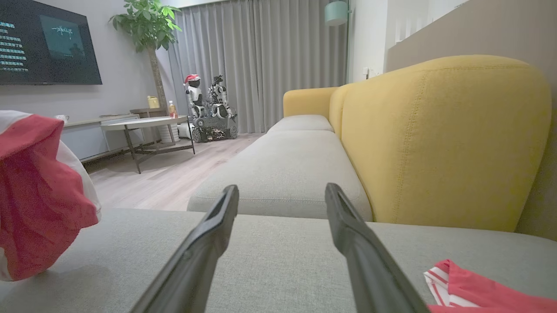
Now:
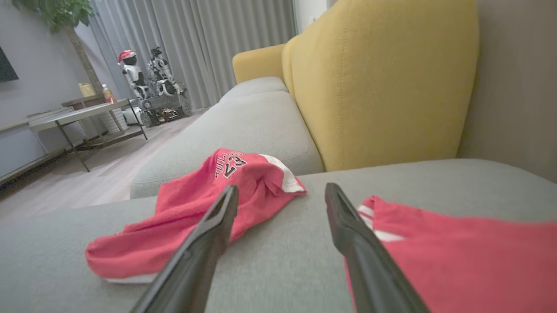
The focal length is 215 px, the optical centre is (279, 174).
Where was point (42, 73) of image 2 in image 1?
[121, 82]
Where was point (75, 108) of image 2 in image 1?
[140, 116]
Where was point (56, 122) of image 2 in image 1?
[125, 126]
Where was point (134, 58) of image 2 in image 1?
[198, 81]
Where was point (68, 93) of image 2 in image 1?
[137, 102]
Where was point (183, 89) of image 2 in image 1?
[234, 114]
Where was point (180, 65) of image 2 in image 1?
[236, 93]
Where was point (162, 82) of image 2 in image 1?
[218, 106]
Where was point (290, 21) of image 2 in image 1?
[342, 68]
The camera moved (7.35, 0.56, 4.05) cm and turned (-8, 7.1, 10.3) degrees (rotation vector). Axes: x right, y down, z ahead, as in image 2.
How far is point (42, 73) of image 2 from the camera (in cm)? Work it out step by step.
Same point in image 1: (121, 82)
Lens distortion: too large to triangulate
Depth by eye ≈ 223.7 cm
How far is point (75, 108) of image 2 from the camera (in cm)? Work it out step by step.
Same point in image 1: (140, 116)
Lens distortion: too large to triangulate
Depth by eye ≈ 232.8 cm
